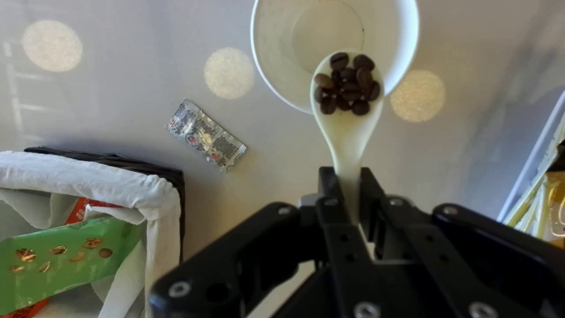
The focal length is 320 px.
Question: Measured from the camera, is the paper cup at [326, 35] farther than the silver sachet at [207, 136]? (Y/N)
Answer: N

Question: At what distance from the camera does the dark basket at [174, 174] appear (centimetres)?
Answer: Approximately 30.9 cm.

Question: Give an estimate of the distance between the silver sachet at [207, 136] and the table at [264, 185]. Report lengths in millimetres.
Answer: I'd say 74 mm.

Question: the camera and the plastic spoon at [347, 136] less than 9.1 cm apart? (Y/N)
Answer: N

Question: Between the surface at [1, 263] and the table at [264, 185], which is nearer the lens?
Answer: Closer: the surface at [1, 263]

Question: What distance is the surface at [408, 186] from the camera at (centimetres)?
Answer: Somewhere near 31.5 cm.

